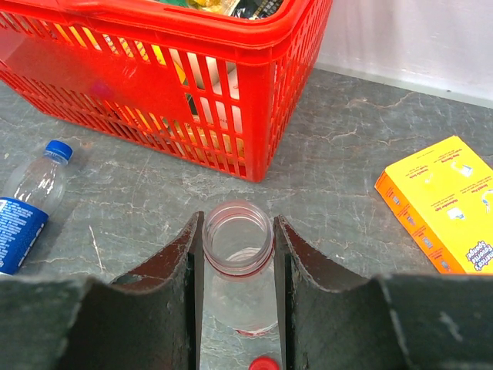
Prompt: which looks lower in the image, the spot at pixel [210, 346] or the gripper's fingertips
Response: the spot at pixel [210, 346]

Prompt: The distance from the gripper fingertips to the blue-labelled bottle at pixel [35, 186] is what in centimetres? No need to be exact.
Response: 34 centimetres

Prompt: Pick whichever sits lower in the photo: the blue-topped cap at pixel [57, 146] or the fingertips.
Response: the fingertips

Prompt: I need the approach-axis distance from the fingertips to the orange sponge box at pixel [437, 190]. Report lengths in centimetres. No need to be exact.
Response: 12 centimetres

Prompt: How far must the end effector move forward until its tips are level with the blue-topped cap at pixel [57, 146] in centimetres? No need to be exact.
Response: 21 centimetres

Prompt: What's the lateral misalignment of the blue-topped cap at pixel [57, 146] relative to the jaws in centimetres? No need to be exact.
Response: 24 centimetres left

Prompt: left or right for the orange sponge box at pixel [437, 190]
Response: right

